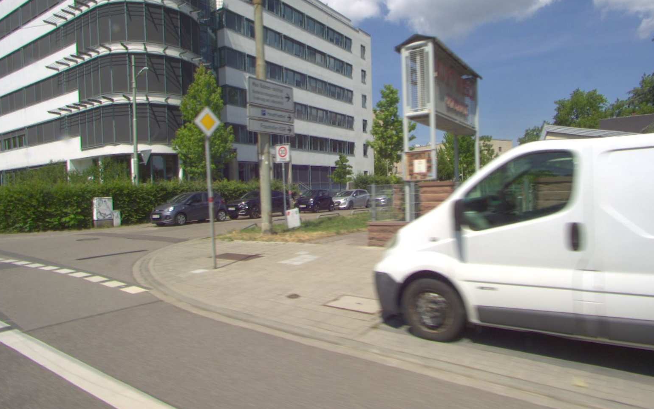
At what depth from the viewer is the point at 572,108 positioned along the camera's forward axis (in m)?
77.3

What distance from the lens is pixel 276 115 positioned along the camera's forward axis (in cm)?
1274

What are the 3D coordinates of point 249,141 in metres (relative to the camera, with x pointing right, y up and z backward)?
(-6.92, 5.43, -37.24)

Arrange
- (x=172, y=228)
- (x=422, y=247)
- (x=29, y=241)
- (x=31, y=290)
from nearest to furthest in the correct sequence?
(x=422, y=247) < (x=31, y=290) < (x=29, y=241) < (x=172, y=228)

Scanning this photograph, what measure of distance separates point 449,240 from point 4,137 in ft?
146

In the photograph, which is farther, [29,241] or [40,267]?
[29,241]

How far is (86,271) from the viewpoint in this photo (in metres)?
8.38

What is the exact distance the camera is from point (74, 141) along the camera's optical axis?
96.4 ft

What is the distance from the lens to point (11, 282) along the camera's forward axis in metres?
7.44

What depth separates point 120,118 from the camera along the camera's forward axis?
26.5 m

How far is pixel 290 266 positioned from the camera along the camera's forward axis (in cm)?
818

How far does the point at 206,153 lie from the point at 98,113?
8.32 meters

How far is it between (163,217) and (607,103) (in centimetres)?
8555

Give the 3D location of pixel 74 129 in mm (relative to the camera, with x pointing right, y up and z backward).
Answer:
(-17824, 5113, -29249)

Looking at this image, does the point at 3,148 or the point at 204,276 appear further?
the point at 3,148

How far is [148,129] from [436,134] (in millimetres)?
22378

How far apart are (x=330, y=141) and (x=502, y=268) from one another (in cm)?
4450

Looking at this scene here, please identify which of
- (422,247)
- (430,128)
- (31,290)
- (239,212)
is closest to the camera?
(422,247)

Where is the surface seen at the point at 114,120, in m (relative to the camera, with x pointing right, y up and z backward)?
(-13.59, 5.14, -26.56)

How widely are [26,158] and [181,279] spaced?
115 ft

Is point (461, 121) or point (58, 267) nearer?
point (58, 267)

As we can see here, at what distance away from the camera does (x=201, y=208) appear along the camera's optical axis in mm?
19690

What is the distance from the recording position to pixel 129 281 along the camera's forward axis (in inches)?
291
